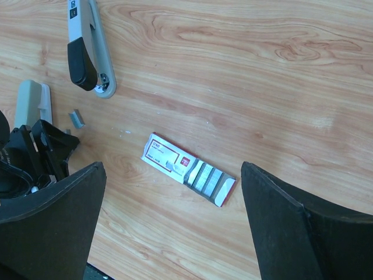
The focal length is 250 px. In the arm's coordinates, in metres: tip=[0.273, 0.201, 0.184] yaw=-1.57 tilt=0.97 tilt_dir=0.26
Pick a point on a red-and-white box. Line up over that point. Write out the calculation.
Red-and-white box: at (161, 154)
Spot straight below the gripper: (219, 159)
Error right in the image ≈ -0.072 m
Error up in the image ≈ 0.006 m
Image right, in the arm's axes = (cos(yaw), sin(yaw)) = (cos(-1.57), sin(-1.57)) = (0.001, -1.000)
Image up, in the arm's axes = (-sin(yaw), cos(yaw)) = (1.000, 0.001)
Move = error right · image right + error up · image up = -0.072 · (0.001, -1.000) + 0.006 · (1.000, 0.001) = (0.006, 0.072) m
Target = tip + move = (0.273, 0.201) + (0.006, 0.072) = (0.279, 0.273) m
Length of the move = √(0.006² + 0.072²) = 0.072 m
Lined up already (within 0.02 m)? 0.072 ≥ 0.02, so no
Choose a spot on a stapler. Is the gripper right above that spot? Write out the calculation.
Stapler: at (88, 52)
Spot straight below the gripper: (219, 159)
Error right in the image ≈ -0.160 m
Error up in the image ≈ 0.140 m
Image right, in the arm's axes = (cos(yaw), sin(yaw)) = (cos(-1.57), sin(-1.57)) = (0.001, -1.000)
Image up, in the arm's axes = (-sin(yaw), cos(yaw)) = (1.000, 0.001)
Move = error right · image right + error up · image up = -0.160 · (0.001, -1.000) + 0.140 · (1.000, 0.001) = (0.140, 0.160) m
Target = tip + move = (0.273, 0.201) + (0.140, 0.160) = (0.413, 0.361) m
Length of the move = √(0.140² + 0.160²) = 0.213 m
Lined up (within 0.02 m)? 0.213 ≥ 0.02, so no
